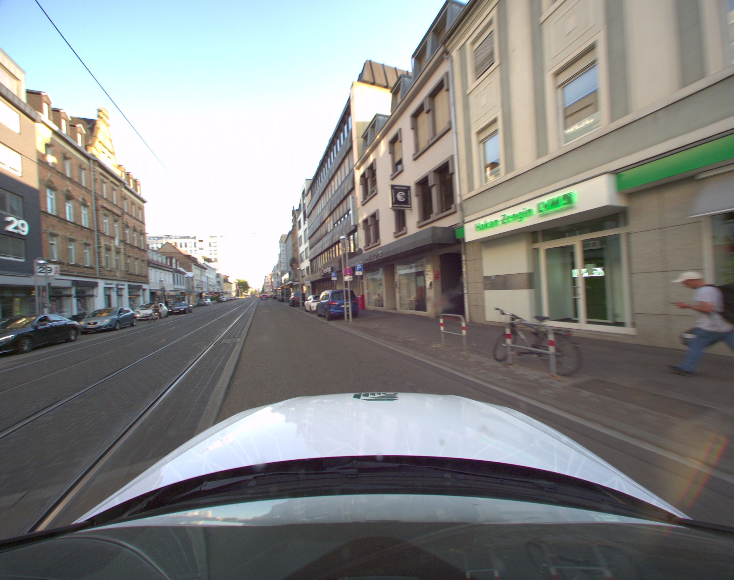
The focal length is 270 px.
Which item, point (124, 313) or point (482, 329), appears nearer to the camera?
point (482, 329)

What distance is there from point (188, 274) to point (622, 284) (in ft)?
264

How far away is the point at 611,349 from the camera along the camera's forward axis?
5.63 metres

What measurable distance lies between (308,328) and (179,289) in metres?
53.0

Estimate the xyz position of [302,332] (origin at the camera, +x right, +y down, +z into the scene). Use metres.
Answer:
(-2.77, 1.74, 10.95)

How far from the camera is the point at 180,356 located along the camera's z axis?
7.11 meters

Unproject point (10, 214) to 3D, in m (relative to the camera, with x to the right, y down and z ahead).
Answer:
(-24.65, -4.99, 18.73)

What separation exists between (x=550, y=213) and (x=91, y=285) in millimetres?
37782

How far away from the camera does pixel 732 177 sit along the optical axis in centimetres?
459

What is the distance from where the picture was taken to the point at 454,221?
11474 mm

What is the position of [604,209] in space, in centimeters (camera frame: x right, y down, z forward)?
(540, -182, 640)

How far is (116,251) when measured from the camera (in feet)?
105

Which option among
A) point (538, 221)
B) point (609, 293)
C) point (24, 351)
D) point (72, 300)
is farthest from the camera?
point (72, 300)

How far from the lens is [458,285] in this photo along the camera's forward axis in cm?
1361

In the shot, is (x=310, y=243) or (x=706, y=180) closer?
(x=706, y=180)

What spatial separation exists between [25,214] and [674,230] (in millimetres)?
34494

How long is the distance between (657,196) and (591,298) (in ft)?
12.2

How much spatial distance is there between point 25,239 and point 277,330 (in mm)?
22646

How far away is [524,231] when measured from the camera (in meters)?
8.49

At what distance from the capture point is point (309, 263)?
45.3 meters

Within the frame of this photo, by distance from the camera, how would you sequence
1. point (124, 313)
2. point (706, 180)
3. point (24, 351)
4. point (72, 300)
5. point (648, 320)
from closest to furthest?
point (706, 180), point (648, 320), point (24, 351), point (124, 313), point (72, 300)

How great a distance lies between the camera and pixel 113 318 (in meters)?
16.7

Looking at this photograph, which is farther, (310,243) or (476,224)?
(310,243)
